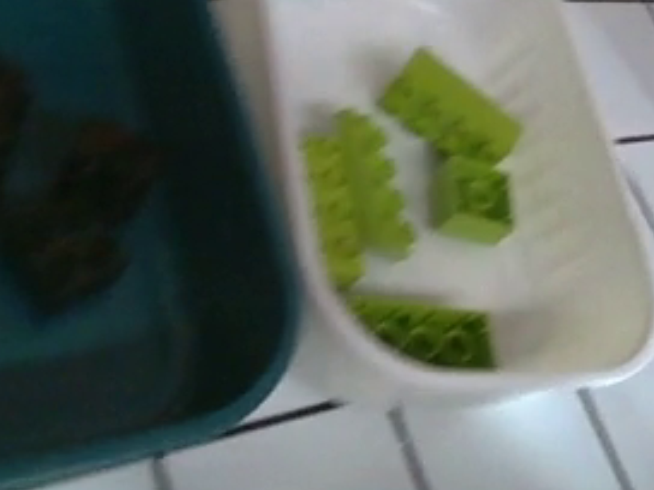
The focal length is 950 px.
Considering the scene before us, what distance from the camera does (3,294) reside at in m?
0.333

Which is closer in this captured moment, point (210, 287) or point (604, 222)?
point (210, 287)

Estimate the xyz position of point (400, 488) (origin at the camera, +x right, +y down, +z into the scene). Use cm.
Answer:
(2.8, 9.3, 37.1)

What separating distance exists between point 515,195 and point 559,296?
5.7cm

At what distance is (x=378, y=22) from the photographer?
0.479 metres

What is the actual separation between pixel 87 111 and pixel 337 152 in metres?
0.104

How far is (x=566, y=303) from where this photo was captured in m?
0.427

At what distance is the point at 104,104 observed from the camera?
1.264 feet

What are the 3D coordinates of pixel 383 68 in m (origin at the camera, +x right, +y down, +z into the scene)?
(0.028, -0.088, 0.466)

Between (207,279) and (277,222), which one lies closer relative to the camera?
(277,222)

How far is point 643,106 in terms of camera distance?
0.553m

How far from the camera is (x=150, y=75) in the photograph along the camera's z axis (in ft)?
1.253

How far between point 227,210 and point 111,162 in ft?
0.148

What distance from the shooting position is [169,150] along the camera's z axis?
37.2cm

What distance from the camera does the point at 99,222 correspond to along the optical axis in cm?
34.5

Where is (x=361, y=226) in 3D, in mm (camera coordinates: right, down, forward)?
(15, -8, 396)

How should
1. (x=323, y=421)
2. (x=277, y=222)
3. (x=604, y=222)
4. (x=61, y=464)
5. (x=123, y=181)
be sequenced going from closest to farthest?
1. (x=61, y=464)
2. (x=277, y=222)
3. (x=123, y=181)
4. (x=323, y=421)
5. (x=604, y=222)

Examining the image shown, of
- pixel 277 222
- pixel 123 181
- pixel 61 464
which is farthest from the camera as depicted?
pixel 123 181

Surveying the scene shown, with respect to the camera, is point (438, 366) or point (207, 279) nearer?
point (207, 279)

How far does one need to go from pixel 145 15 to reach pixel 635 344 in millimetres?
236

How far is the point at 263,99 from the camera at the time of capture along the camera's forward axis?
1.163ft

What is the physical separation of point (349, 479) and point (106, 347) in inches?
4.06

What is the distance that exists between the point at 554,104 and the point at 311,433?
196mm
